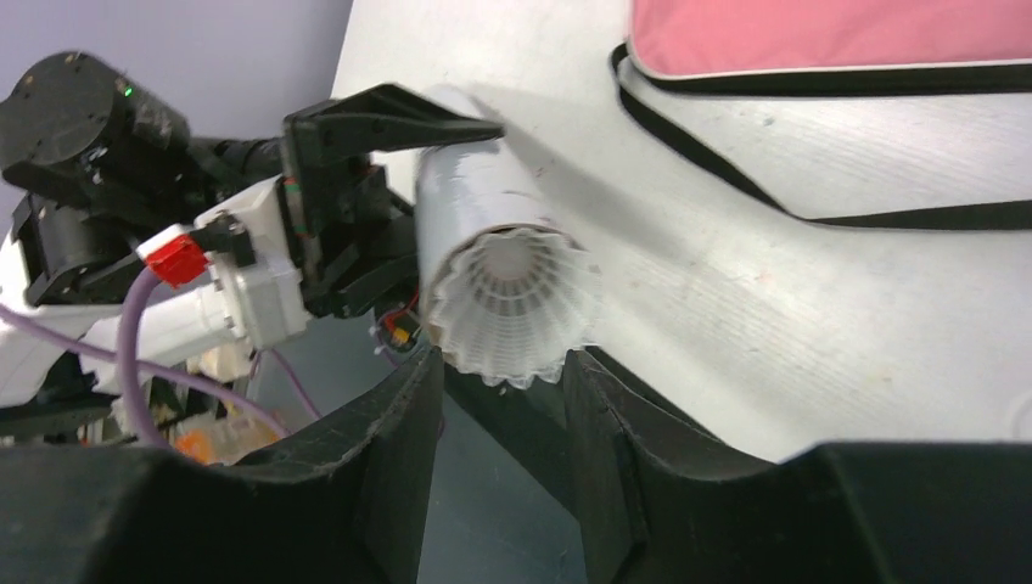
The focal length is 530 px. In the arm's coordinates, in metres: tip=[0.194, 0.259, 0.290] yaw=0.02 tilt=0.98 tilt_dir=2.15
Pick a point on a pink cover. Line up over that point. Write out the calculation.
Pink cover: at (696, 37)
Going straight down, the gripper lands at: (760, 288)
Offset right in the picture ≈ -0.044 m
Offset up in the picture ≈ 0.180 m
Picture right, in the arm's axes = (cos(yaw), sin(yaw)) = (cos(0.02), sin(0.02)) = (1.000, 0.020)
Picture up, in the arm's axes = (-sin(yaw), cos(yaw)) = (-0.020, 1.000)
Move = offset right * picture right + offset up * picture up = -0.044 * (1.000, 0.020) + 0.180 * (-0.020, 1.000) = (-0.048, 0.179) m
Goal = tip + move = (0.194, 0.259) + (-0.048, 0.179) = (0.146, 0.438) m
Distance to move = sqrt((-0.048)^2 + 0.179^2) = 0.185 m
Lined up to begin with (within 0.02 m)? 0.185 >= 0.02, so no
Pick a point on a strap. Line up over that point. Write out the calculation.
Strap: at (980, 215)
Going straight down, the gripper lands at: (760, 288)
Offset right in the picture ≈ 0.118 m
Offset up in the picture ≈ 0.049 m
Picture right, in the arm's axes = (cos(yaw), sin(yaw)) = (cos(0.02), sin(0.02)) = (1.000, 0.020)
Picture up, in the arm's axes = (-sin(yaw), cos(yaw)) = (-0.020, 1.000)
Move = offset right * picture right + offset up * picture up = 0.118 * (1.000, 0.020) + 0.049 * (-0.020, 1.000) = (0.117, 0.051) m
Goal = tip + move = (0.194, 0.259) + (0.117, 0.051) = (0.311, 0.310) m
Distance to move = sqrt(0.117^2 + 0.051^2) = 0.128 m
Lined up to begin with (within 0.02 m)? 0.128 >= 0.02, so no
